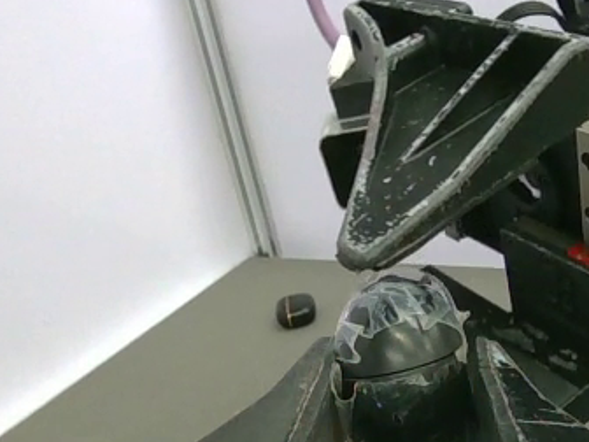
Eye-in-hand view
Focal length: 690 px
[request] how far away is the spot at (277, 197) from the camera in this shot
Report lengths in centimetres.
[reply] 102.2 centimetres
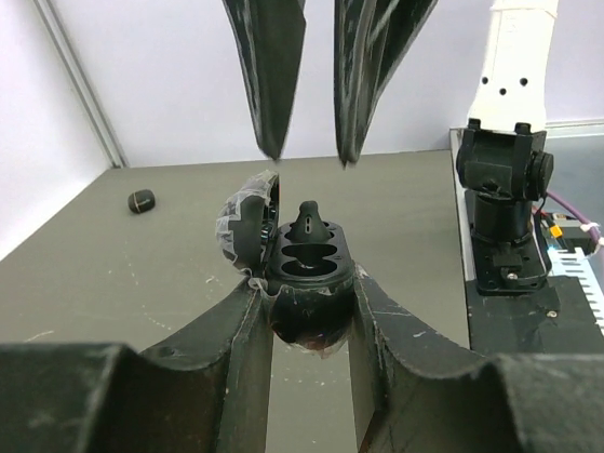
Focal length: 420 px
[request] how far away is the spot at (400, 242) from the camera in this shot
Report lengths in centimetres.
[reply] 54.4 centimetres
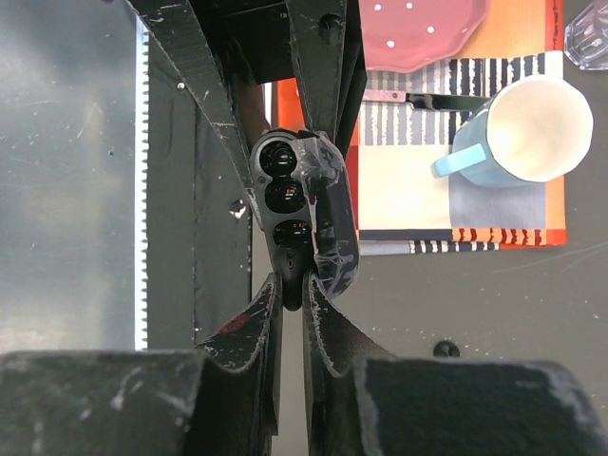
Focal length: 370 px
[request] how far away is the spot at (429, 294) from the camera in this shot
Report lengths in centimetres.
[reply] 40.4 centimetres
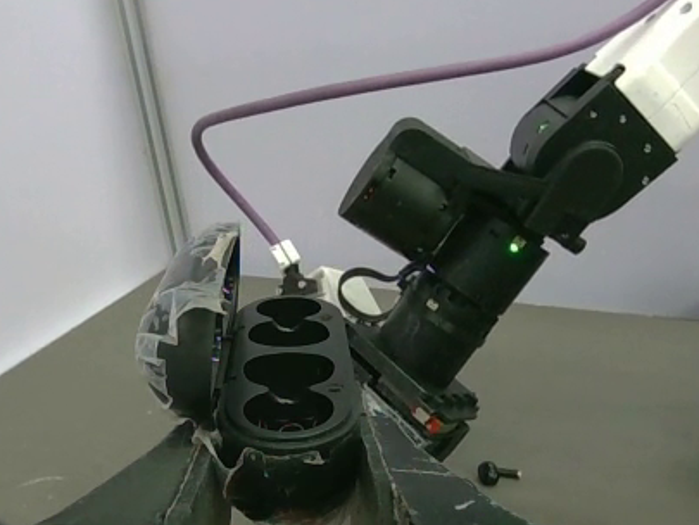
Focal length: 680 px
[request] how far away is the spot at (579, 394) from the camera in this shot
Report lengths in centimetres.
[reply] 61.6 centimetres
